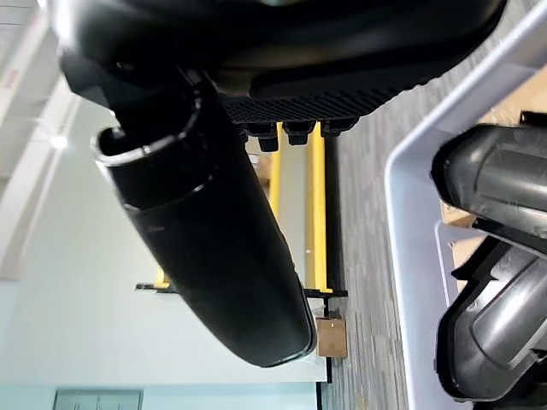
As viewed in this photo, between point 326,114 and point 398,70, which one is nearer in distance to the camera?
point 398,70

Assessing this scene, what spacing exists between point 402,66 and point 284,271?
0.182 ft

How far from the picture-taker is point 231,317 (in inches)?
2.89

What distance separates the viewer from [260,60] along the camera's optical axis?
4.9 centimetres

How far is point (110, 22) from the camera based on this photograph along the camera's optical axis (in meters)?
0.040

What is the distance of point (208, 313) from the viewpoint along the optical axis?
72mm

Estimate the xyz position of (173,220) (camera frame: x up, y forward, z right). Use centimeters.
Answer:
(-0.2, 5.5, -2.1)

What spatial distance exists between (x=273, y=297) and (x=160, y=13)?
0.067 metres

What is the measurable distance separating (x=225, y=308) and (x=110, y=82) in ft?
0.190

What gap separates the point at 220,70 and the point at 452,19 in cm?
4.2

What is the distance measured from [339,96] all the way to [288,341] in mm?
75

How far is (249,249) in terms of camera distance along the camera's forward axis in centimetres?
6.3

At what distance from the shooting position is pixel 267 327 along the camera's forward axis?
0.079m

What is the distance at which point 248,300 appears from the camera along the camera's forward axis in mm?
71

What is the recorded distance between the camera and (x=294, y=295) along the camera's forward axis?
7.9 centimetres

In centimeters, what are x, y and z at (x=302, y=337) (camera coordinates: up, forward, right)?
(-4.2, 8.8, 1.0)

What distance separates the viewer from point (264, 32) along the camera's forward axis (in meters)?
0.044

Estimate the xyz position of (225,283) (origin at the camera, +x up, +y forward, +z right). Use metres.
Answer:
(-0.018, 0.066, -0.012)

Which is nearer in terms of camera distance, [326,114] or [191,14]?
[191,14]

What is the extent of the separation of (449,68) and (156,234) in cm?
7.0
